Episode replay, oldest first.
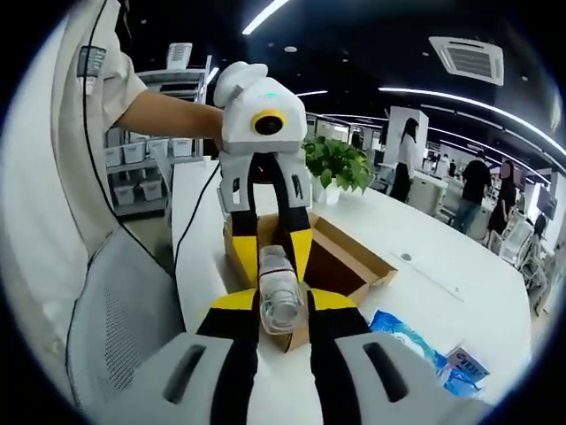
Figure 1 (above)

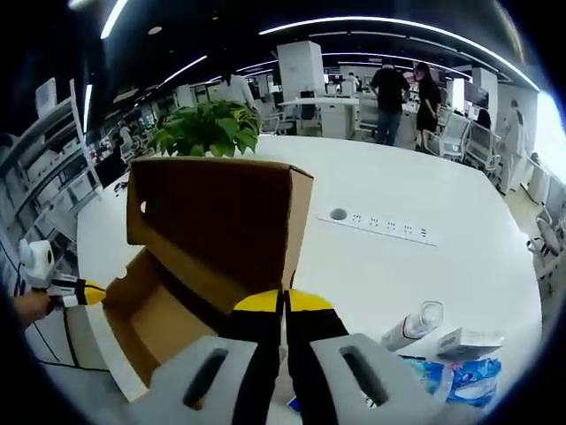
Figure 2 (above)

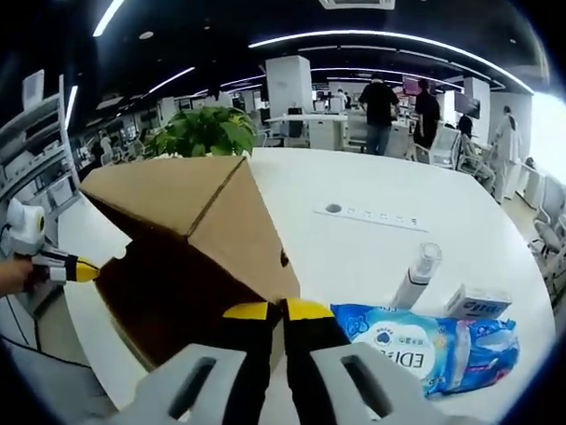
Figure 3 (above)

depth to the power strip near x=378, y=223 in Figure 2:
38 cm.
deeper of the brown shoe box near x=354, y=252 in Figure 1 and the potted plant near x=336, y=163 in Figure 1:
The potted plant.
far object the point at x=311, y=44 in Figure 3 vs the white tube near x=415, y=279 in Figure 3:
The point at x=311, y=44 in Figure 3.
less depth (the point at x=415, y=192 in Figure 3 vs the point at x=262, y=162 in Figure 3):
The point at x=415, y=192 in Figure 3.
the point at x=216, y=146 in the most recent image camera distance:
56 cm.
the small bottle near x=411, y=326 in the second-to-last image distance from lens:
13 cm.
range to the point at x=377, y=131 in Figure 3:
231 cm.
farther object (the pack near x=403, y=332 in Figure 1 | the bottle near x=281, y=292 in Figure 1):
The pack.
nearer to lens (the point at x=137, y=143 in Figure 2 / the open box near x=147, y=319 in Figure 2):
The open box near x=147, y=319 in Figure 2.
